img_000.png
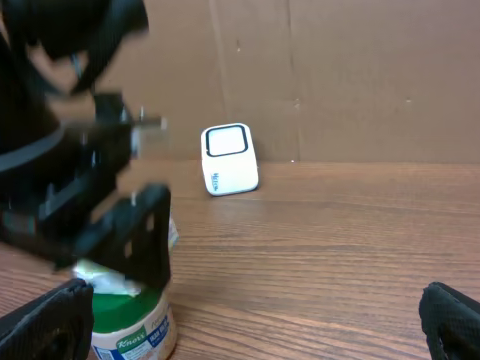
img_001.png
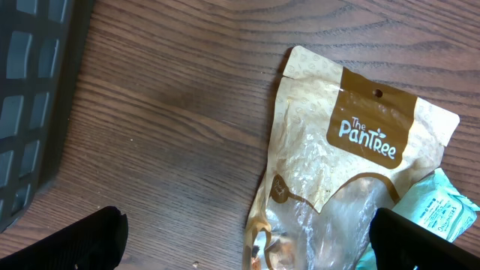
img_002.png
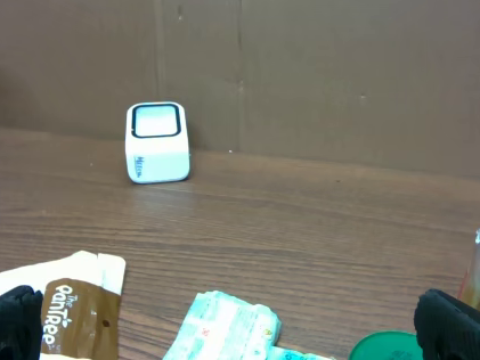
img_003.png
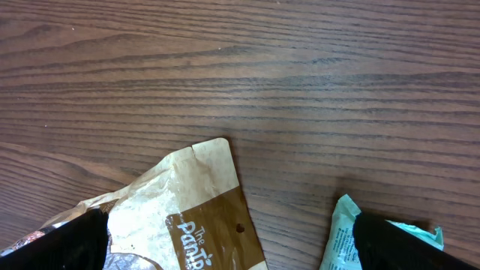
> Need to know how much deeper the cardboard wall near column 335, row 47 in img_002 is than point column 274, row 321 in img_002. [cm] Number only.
24.7
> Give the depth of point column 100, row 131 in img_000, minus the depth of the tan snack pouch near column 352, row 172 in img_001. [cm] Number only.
4.3
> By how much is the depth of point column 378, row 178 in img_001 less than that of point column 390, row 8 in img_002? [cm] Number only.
30.0
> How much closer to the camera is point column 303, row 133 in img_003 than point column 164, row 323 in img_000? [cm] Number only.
8.9
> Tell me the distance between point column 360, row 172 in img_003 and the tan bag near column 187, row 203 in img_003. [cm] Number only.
13.4
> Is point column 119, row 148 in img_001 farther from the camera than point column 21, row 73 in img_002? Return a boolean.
false
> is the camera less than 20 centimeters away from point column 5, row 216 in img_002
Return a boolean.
false
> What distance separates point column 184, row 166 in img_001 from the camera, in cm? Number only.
22.4
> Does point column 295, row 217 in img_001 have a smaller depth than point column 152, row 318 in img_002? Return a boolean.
true
